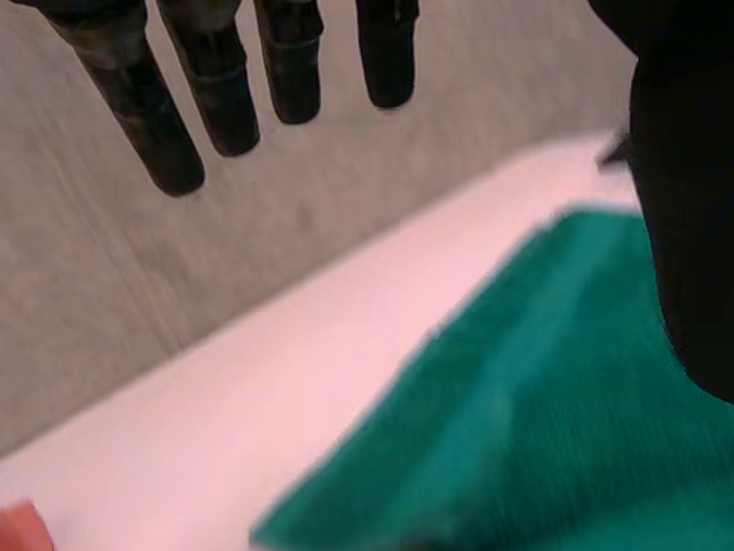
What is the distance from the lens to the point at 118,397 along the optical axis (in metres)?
0.610

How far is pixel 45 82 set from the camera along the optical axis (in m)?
0.589

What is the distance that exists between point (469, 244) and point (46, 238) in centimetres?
42.5

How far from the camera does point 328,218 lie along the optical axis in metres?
0.769

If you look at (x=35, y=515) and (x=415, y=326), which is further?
(x=415, y=326)

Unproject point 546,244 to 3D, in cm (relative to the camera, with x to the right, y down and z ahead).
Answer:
(15.7, -2.7, 50.4)

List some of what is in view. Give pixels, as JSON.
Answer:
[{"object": "green cloth", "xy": [596, 524]}]

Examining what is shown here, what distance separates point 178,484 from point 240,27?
0.517 meters

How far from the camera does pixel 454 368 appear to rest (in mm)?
379

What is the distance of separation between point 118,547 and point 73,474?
0.505 feet

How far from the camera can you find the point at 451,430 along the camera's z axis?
0.327m

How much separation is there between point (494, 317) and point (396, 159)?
17.47 inches

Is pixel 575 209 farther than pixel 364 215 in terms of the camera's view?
No

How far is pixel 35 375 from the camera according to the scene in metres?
0.595

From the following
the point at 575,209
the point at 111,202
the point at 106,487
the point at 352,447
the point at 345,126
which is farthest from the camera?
the point at 345,126

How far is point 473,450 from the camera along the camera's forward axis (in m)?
0.301

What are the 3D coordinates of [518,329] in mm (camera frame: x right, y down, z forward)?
(104, 37, 397)

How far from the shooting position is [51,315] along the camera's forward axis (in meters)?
0.601
